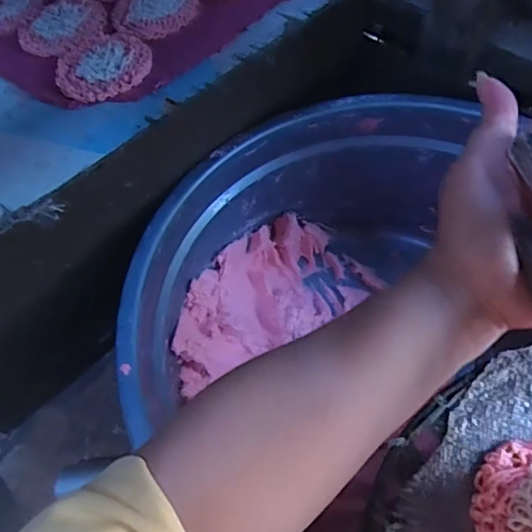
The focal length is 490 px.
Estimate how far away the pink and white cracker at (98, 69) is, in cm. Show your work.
Edges: (56, 83), (151, 51)
Actual size ≈ 8.6 cm
Apparent size = √((151 − 56)² + (83 − 51)²) = 100 px
Distance from the camera = focal length × actual size / apparent size = 490 × 8.6 / 100 = 42.1 cm
